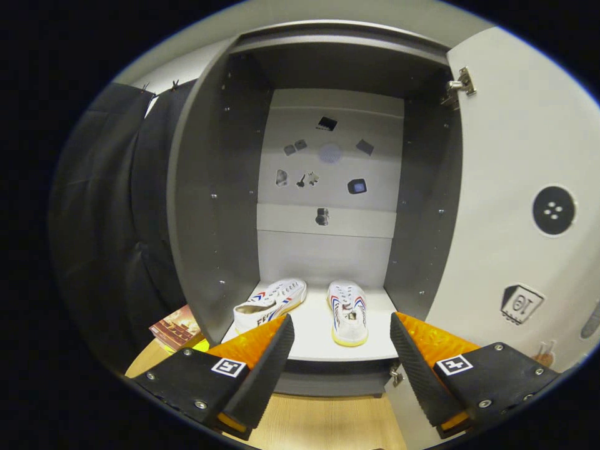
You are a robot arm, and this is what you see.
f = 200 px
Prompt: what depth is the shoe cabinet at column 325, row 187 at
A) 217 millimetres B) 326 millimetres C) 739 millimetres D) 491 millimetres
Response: D)

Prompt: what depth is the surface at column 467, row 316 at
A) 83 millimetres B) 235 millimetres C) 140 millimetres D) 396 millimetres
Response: C)

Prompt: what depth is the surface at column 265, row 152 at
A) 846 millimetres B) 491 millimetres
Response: B)

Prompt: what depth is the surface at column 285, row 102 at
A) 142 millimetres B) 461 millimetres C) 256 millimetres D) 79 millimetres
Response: B)

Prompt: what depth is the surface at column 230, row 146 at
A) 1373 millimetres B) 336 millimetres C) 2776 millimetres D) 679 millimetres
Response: B)

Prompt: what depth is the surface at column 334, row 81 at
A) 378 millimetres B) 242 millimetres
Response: A)

